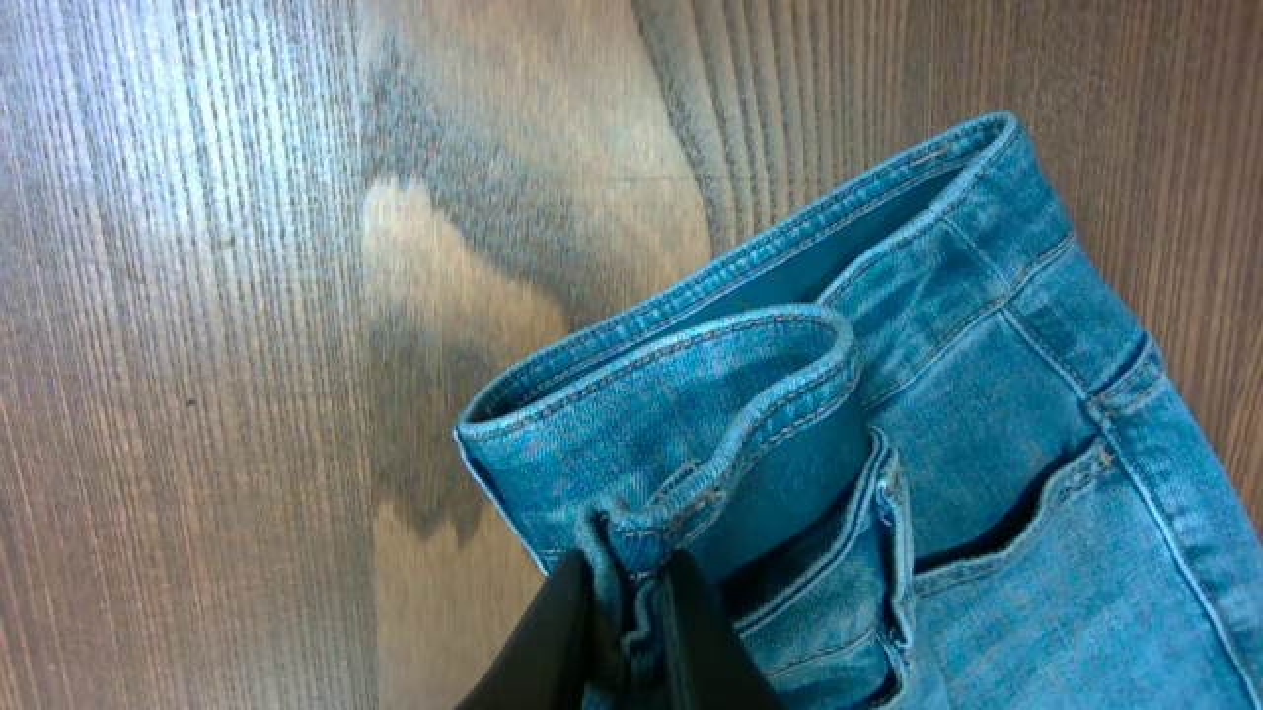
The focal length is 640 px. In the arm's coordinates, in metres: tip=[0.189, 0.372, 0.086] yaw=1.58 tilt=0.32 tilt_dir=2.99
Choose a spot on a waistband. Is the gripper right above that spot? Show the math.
Waistband: pixel (594, 373)
Going straight down, the gripper lands at: (612, 422)
Offset right in the picture: about -0.006 m
Offset up in the picture: about 0.015 m
Picture right, in the arm's axes = (cos(yaw), sin(yaw)) = (cos(1.58), sin(1.58)) = (-0.009, 1.000)
Picture up, in the arm's axes = (-sin(yaw), cos(yaw)) = (-1.000, -0.009)
Move = offset right * picture right + offset up * picture up = -0.006 * (-0.009, 1.000) + 0.015 * (-1.000, -0.009) = (-0.015, -0.006) m
New position = tip + move = (0.189, 0.372) + (-0.015, -0.006) = (0.174, 0.366) m
Distance to move = sqrt((-0.015)^2 + (-0.006)^2) = 0.016 m
Lined up (within 0.02 m)? 0.016 < 0.02, so yes
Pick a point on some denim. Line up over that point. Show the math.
Denim: pixel (879, 417)
Going straight down, the gripper lands at: (612, 422)
Offset right in the picture: about 0.080 m
Offset up in the picture: about 0.001 m
Picture right, in the arm's axes = (cos(yaw), sin(yaw)) = (cos(1.58), sin(1.58)) = (-0.009, 1.000)
Picture up, in the arm's axes = (-sin(yaw), cos(yaw)) = (-1.000, -0.009)
Move = offset right * picture right + offset up * picture up = 0.080 * (-0.009, 1.000) + 0.001 * (-1.000, -0.009) = (-0.002, 0.080) m
New position = tip + move = (0.189, 0.372) + (-0.002, 0.080) = (0.187, 0.452) m
Distance to move = sqrt((-0.002)^2 + 0.080^2) = 0.080 m
Lined up to begin with (within 0.02 m)? 0.080 >= 0.02, so no
